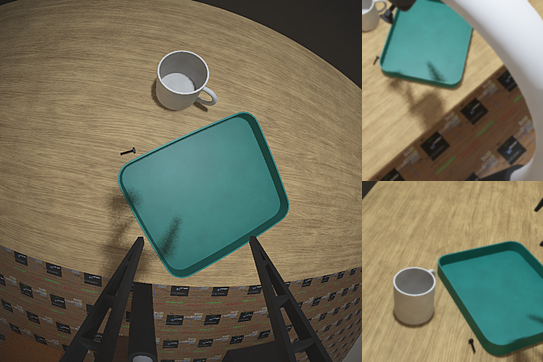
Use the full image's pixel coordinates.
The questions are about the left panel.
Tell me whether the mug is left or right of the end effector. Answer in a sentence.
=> From the hand's current position, the mug is to the left.
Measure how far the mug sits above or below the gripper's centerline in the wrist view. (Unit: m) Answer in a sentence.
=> The vertical component of the mug's offset from the gripper axis, in the wrist image, is 0.149 m up.
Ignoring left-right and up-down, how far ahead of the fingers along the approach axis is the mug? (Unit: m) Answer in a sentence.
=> Ignoring sideways offset, the mug is ahead of the fingertips along the gripper's axis by 0.331 m.
